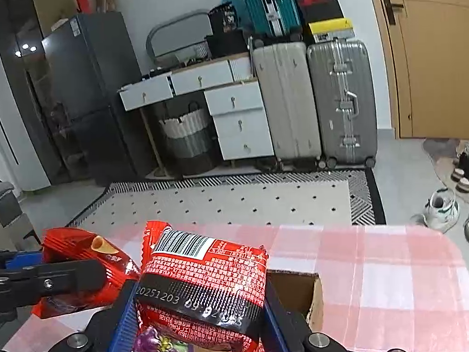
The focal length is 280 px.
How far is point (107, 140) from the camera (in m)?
2.400
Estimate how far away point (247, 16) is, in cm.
160.0
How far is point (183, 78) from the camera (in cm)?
190.4
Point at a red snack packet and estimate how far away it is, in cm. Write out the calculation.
Position in the image: (200, 290)
Endpoints: (136, 291), (263, 307)
Apparent size = sqrt((263 - 136)^2 + (307 - 291)^2) = 128 px
Real size ≈ 5.0 cm
Distance = focal length * real size / apparent size = 280 * 5.0 / 128 = 10.9 cm
